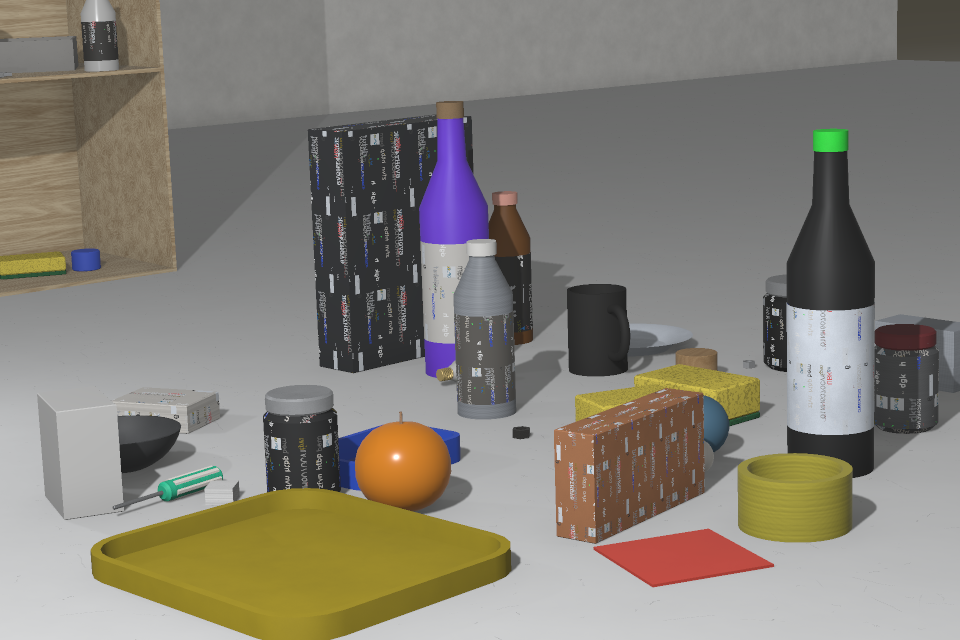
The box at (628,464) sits 1.56 m from the camera.
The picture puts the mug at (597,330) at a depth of 2.11 m.
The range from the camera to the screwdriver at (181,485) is 1.69 m.
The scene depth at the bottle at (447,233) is 2.10 m.
